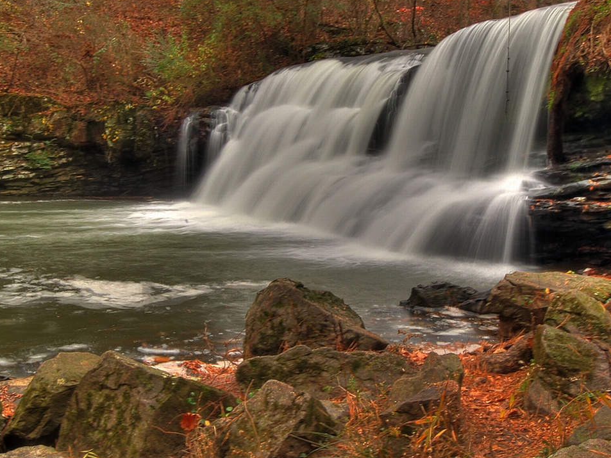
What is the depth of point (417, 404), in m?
2.814
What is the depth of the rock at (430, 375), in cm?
313.3
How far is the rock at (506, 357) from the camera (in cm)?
444.1
